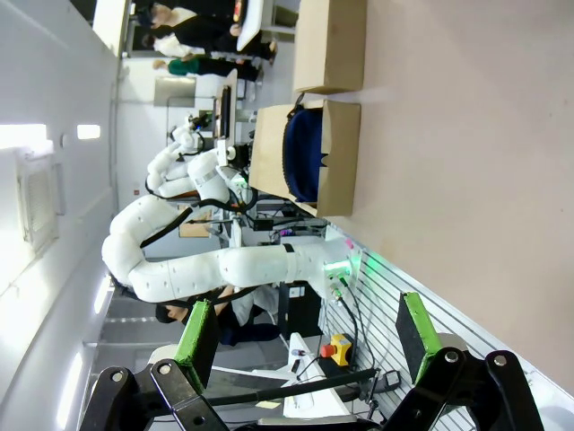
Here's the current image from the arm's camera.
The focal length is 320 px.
farther target (the spot at (153,96), the spot at (36,342)) = the spot at (153,96)
dist the spot at (262,166) to the spot at (132,152) = 4.93 m
direct distance the spot at (153,96)–the spot at (91,160) = 1.78 m
the spot at (132,152) z-depth = 5.08 m
viewer distance to the spot at (45,257) = 2.38 m
straight-line distance the spot at (36,342) to the spot at (465,119) = 3.15 m
farthest of the spot at (91,160) and the spot at (262,166) = the spot at (91,160)
the spot at (465,119) camera distance = 0.39 m
